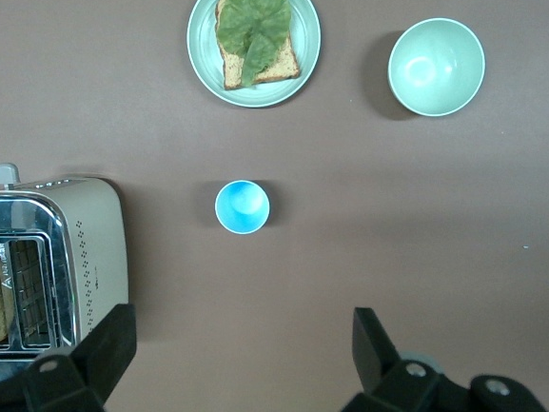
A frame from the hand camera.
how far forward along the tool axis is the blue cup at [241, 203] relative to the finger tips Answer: 43.4 cm
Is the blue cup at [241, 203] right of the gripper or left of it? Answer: Left
